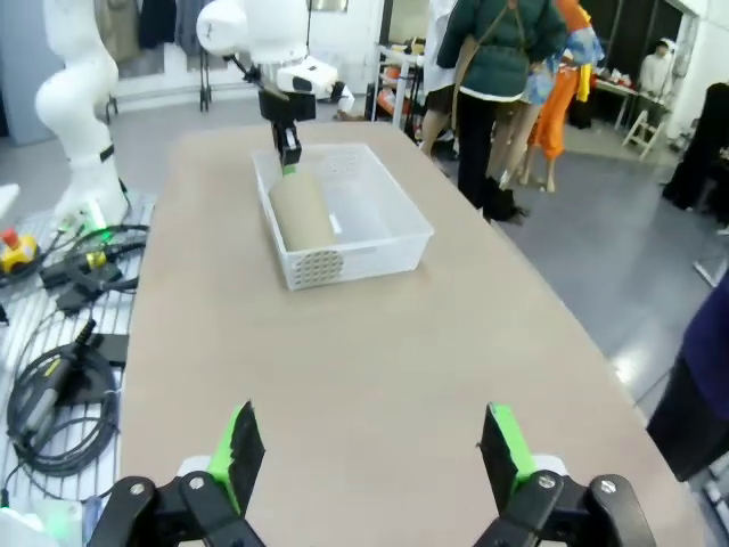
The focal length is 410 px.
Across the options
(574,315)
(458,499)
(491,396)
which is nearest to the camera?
(458,499)

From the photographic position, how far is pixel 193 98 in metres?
3.524

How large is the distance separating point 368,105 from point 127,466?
11.655 feet

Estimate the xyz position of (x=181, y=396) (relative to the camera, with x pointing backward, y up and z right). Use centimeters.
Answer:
(-41.1, -11.7, -20.0)

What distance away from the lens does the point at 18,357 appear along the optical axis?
556mm

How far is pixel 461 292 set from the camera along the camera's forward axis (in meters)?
0.582

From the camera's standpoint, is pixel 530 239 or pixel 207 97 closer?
pixel 530 239

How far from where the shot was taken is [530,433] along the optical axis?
417 mm

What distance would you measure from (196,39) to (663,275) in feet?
13.644

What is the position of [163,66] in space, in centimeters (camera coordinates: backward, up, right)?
(-321.3, 210.1, -191.6)

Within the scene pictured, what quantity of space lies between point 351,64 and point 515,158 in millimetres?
2300

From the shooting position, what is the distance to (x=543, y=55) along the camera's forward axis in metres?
1.726

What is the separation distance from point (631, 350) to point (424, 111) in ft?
6.861

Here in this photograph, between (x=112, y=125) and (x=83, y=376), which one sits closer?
(x=83, y=376)

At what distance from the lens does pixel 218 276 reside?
1.835ft

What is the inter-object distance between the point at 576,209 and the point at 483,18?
5.453 ft

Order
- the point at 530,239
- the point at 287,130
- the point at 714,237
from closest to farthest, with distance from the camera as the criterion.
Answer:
1. the point at 287,130
2. the point at 530,239
3. the point at 714,237

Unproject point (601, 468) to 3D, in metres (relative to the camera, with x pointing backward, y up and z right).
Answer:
(-0.381, -0.202, 0.264)

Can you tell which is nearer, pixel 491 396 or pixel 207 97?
pixel 491 396

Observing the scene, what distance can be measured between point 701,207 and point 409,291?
4118 mm

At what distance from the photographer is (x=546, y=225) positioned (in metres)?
2.466

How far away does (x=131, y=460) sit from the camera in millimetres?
344

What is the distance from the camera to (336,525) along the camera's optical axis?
1.081 ft
